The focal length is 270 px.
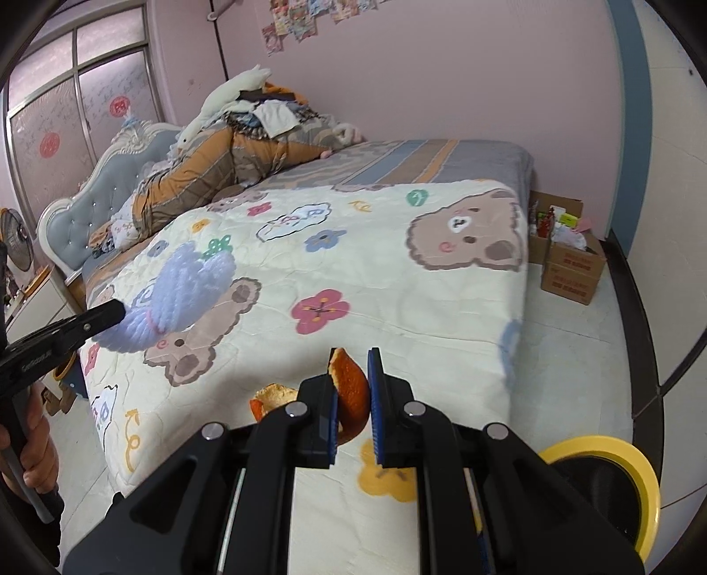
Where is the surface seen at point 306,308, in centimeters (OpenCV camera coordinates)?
(-6.5, 2.8, 35.8)

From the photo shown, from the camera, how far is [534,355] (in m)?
0.832

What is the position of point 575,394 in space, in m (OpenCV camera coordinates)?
(0.773, 0.373, 0.658)

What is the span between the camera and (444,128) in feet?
4.447

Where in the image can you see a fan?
[15,240]

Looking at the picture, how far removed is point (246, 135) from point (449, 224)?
123.8 centimetres

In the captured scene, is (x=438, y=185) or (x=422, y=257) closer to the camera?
(x=422, y=257)

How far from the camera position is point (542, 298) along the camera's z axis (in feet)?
3.357

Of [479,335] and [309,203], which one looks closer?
[479,335]

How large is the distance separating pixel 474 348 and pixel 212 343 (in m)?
0.328

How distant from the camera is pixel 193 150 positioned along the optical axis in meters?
1.057

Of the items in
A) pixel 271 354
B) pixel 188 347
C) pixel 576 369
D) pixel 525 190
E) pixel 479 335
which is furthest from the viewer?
pixel 525 190

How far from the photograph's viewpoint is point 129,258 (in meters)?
0.870

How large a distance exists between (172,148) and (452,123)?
1.787m

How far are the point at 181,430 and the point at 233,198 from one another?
32.81 inches

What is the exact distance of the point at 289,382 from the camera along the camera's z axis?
26.5 centimetres

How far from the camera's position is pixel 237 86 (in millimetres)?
1200

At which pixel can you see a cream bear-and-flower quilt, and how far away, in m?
(397, 274), 0.371 m

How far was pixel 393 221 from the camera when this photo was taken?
481 mm
